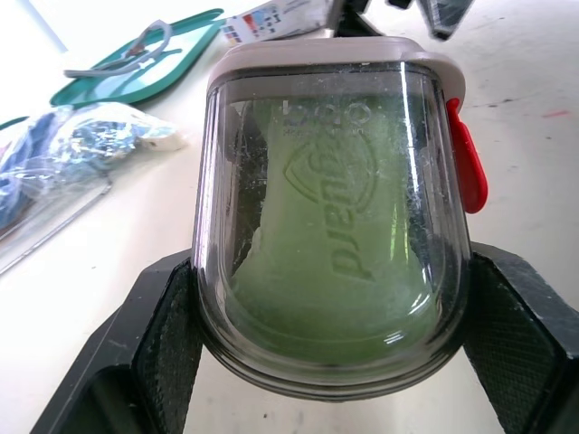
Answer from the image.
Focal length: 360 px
Input: What's the depth of the green soap bar located at [335, 244] in this frame?
Output: About 77mm
Input: Can you measure pixel [338, 205] to the red latch located at [465, 167]?
Output: About 41mm
Input: Let me know the depth of pixel [545, 104].
Output: About 196mm
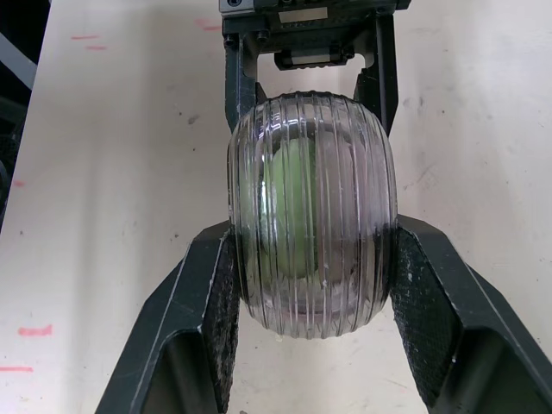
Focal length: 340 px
Input: What's the depth of pixel [247, 177] in this frame?
Output: About 85mm
Input: Can you measure pixel [112, 21] to pixel [63, 12]?
Output: About 45mm
Input: Let me know the depth of pixel [270, 322].
Output: About 90mm
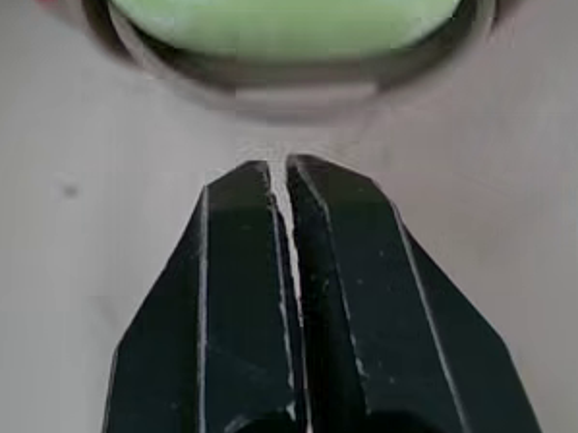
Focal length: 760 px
Input: What's the depth of pixel [203, 306] in this frame?
Output: About 66mm
Input: Can you measure pixel [227, 12] to pixel [374, 229]?
Output: About 27mm
Input: Let me know the depth of pixel [136, 53].
Output: About 85mm
